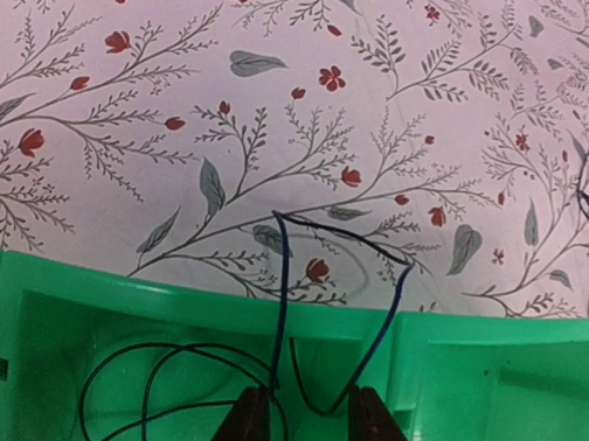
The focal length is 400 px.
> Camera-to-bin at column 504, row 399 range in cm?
19.2 centimetres
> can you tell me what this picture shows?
a gripper holds a thin dark cable over a green bin with more cable inside, next to a pale surface with a red flower and grey leaf pattern.
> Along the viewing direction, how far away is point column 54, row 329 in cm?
11.8 centimetres
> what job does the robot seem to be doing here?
moving a cable into or out of a bin
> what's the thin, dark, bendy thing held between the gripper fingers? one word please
cable
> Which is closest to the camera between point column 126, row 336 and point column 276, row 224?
Point column 126, row 336
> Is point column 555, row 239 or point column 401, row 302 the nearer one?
Point column 401, row 302
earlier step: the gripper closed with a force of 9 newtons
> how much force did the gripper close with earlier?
9 newtons
